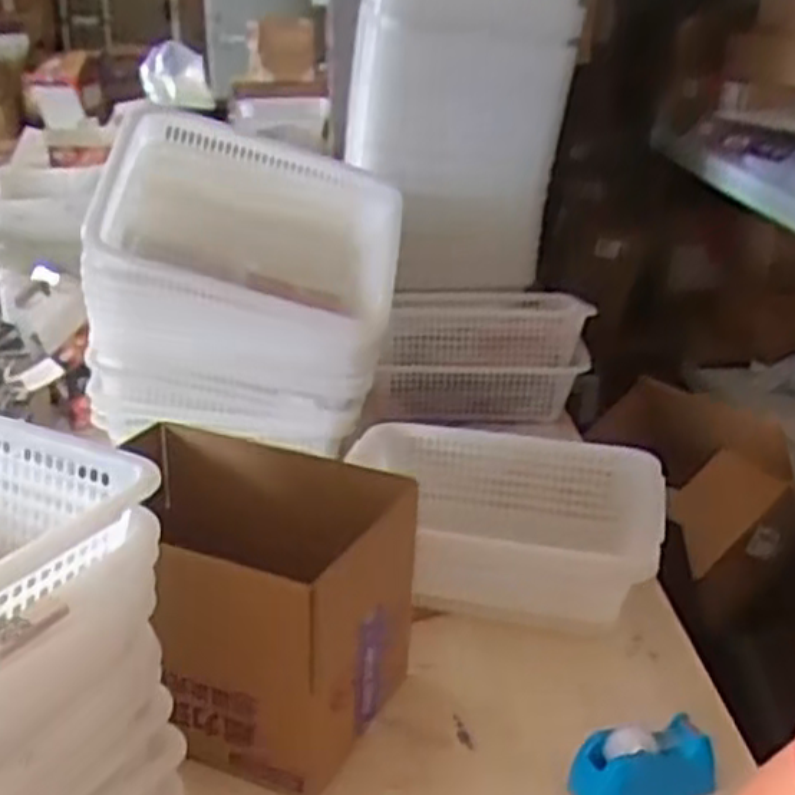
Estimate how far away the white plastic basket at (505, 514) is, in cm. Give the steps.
Edge pixels: (345, 460), (665, 500)
Physical span ≈ 36.9 cm
Span in the image = √((665 - 345)² + (500 - 460)²) = 322 px
Focal length ≈ 1000 px
Distance = focal length · physical span / span in the image = 1000 · 36.9 / 322 = 114.6 cm
